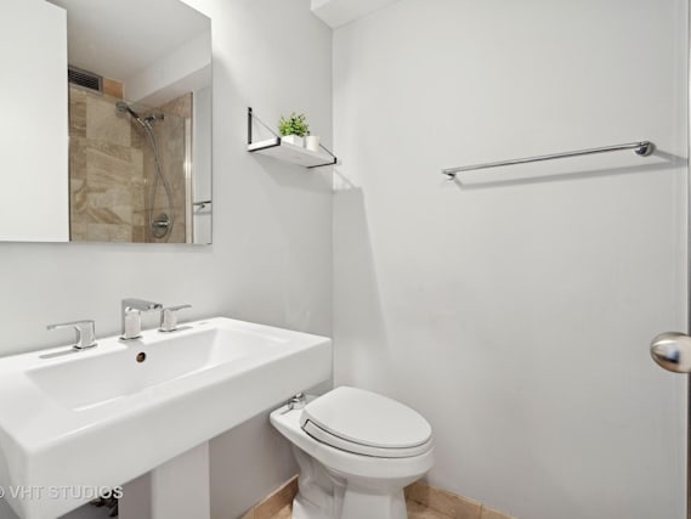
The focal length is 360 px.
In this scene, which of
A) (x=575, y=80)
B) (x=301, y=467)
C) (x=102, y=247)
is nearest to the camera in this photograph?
(x=102, y=247)

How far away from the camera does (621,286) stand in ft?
4.02

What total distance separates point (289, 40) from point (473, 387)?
1.71 meters

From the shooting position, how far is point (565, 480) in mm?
1324

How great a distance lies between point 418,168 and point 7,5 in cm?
139

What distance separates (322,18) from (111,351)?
1753mm

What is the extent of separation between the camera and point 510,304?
1.42m

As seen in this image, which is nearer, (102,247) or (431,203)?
(102,247)

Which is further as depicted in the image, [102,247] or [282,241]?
[282,241]

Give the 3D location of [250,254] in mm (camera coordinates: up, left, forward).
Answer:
(19, 382, 1432)

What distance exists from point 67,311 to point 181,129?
657mm

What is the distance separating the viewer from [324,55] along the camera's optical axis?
182cm

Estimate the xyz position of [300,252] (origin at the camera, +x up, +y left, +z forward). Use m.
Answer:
(0.03, 0.21, 1.68)

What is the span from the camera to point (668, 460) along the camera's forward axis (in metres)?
1.16

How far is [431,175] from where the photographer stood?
1.59 metres

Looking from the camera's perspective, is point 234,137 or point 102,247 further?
point 234,137

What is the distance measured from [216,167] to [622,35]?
1.45m

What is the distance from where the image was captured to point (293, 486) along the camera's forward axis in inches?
62.8

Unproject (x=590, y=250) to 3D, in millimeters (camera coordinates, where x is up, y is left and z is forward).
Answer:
(30, -855, 1268)

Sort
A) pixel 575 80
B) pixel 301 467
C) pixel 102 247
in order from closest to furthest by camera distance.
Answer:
pixel 102 247
pixel 575 80
pixel 301 467

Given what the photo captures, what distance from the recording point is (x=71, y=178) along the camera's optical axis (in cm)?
93

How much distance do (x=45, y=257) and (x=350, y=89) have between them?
148 cm

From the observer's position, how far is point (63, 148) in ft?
3.00
